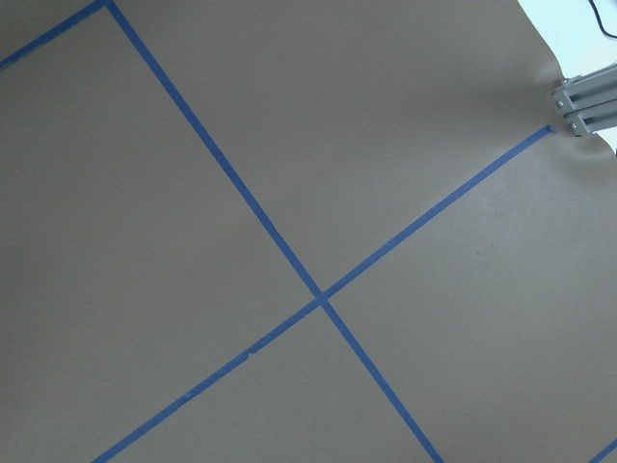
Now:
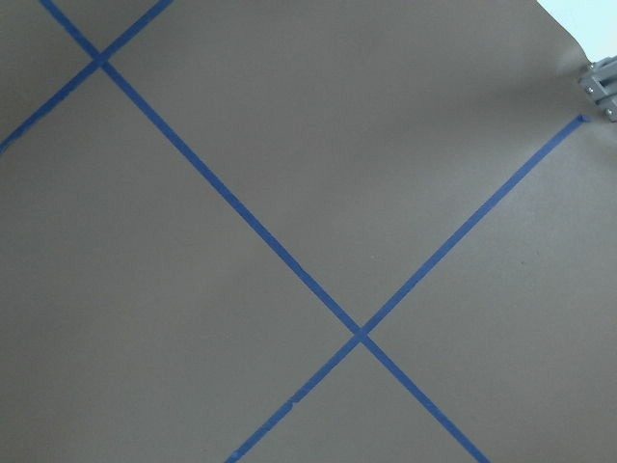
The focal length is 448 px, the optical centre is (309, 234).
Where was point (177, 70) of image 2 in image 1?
[181, 22]
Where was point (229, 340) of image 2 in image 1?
[197, 288]
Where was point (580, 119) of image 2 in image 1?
[548, 129]
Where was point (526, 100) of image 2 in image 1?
[503, 104]
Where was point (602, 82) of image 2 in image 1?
[571, 97]
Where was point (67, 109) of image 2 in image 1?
[68, 42]
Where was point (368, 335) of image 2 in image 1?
[328, 299]
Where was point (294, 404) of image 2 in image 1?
[250, 355]
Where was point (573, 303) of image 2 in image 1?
[516, 295]
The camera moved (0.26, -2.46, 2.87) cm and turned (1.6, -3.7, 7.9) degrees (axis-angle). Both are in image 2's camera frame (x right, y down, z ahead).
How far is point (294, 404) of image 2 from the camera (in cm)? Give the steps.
Same point in image 1: (250, 355)
Lens distortion: small
Without the rotation = (250, 355) rotated by (-1.6, 3.7, -7.9) degrees = (297, 373)
Parallax in y = 373 − 404 = -31 px
Pixels from centre = 373 − 234 = 139 px
Depth = (focal length × move down − pixels from centre × move ahead) / parallax = (448 × (-2.46) − 139 × 2.87) / (-31) = (-1102.08 − 398.93) / (-31) = -1501.01 / (-31) = 48.4 cm
